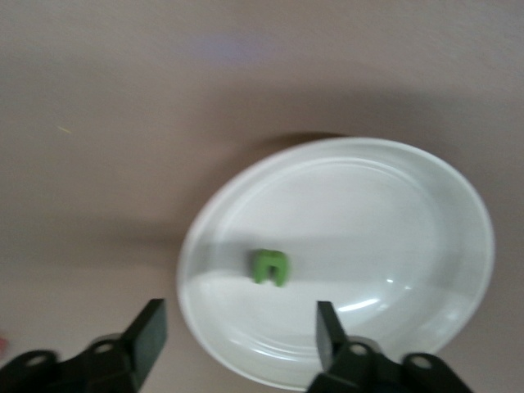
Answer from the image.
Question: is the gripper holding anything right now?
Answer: no, its jaws are open and there's nothing between them.

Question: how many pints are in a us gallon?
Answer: 8 pints

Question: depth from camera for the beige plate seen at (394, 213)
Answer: 20.1 centimetres

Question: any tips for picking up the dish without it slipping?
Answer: grip it firmly by the rim and keep it level, since the surface looks smooth and glossy.

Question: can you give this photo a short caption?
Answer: small green piece on a white plate

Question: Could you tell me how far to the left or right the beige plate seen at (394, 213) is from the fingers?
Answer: right by 9.4 centimetres

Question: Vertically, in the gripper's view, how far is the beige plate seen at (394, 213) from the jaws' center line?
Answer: up by 4.5 centimetres

